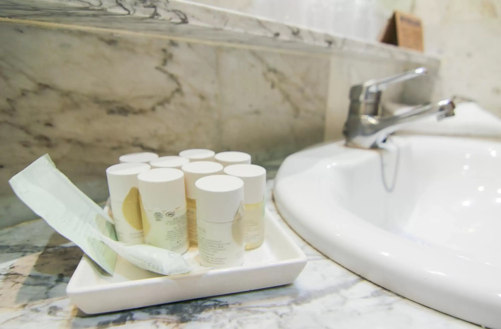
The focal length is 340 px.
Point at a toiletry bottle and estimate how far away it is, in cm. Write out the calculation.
Location: (220, 221)
Edge pixels: (219, 174), (222, 267)
Span in the image = √((222 − 219)² + (267 − 174)²) = 93 px
Real span ≈ 6.5 cm
Depth = focal length × real span ÷ span in the image = 340 × 6.5 ÷ 93 = 23.8 cm
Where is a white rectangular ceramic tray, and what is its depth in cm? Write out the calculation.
Location: (186, 286)
Edge pixels: (70, 296), (304, 258)
Span in the image = √((304 − 70)² + (296 − 258)²) = 237 px
Real span ≈ 15.8 cm
Depth = focal length × real span ÷ span in the image = 340 × 15.8 ÷ 237 = 22.7 cm
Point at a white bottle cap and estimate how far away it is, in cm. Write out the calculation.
Location: (219, 197)
Edge pixels: (200, 219), (237, 177)
Span in the image = √((237 − 200)² + (219 − 177)²) = 56 px
Real span ≈ 3.9 cm
Depth = focal length × real span ÷ span in the image = 340 × 3.9 ÷ 56 = 23.7 cm
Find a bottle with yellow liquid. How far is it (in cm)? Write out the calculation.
Location: (252, 200)
Edge pixels: (246, 164), (257, 247)
Span in the image = √((257 − 246)² + (247 − 164)²) = 84 px
Real span ≈ 6.8 cm
Depth = focal length × real span ÷ span in the image = 340 × 6.8 ÷ 84 = 27.5 cm
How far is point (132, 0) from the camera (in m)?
0.24
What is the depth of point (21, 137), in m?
0.32
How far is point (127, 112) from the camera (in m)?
0.37
